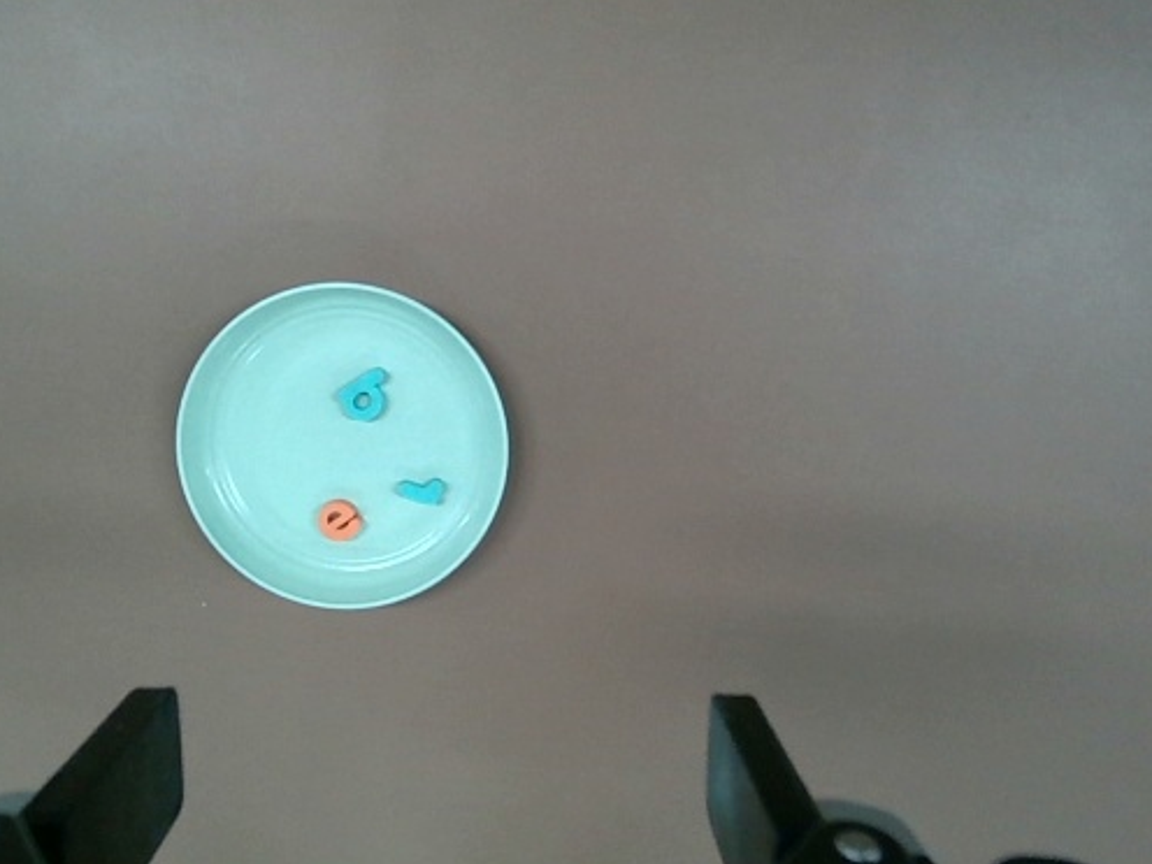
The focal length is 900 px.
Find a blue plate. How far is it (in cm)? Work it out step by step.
Location: (337, 393)
Edge pixels: (177, 445), (507, 445)
Apparent size = 507 - 177 = 330 px
True size ≈ 19.8 cm
Distance = focal length · true size / apparent size = 900 · 19.8 / 330 = 54.0 cm
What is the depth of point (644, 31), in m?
0.522
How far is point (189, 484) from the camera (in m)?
0.540
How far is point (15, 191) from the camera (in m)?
0.544
